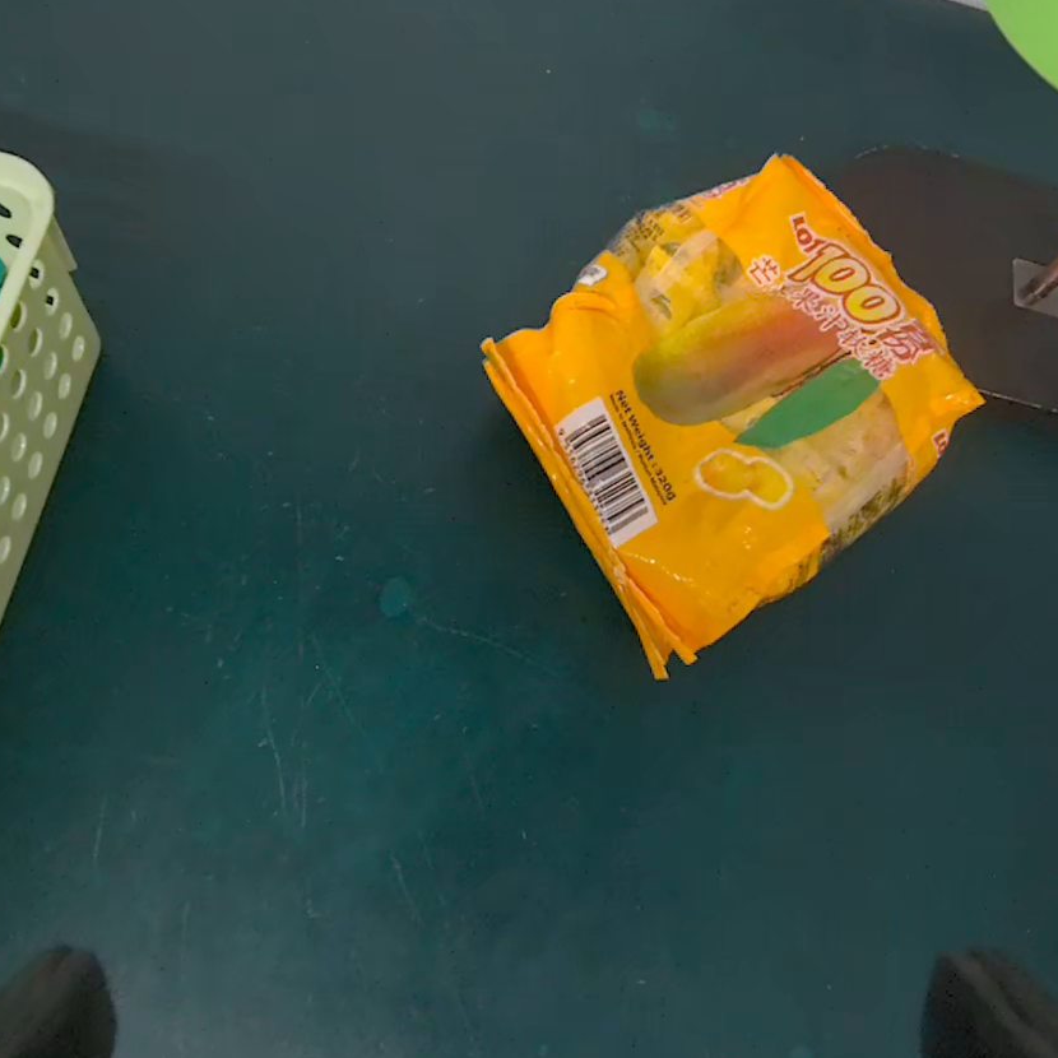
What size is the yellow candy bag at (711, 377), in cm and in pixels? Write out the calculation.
Actual size: about 14.3 cm
Edges: (613, 241), (835, 549)
Size in pixels = sqrt((835 - 613)^2 + (549 - 241)^2) = 380 px
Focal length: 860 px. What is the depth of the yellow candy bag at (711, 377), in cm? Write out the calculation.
Depth = focal length * actual size / size in pixels = 860 * 14.3 / 380 = 32.4 cm
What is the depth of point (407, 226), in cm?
39.2
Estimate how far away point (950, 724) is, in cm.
35.7
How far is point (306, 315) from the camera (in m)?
0.369
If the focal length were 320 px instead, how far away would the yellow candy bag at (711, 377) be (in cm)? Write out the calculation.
Depth = focal length * actual size / size in pixels = 320 * 14.3 / 380 = 12.0 cm
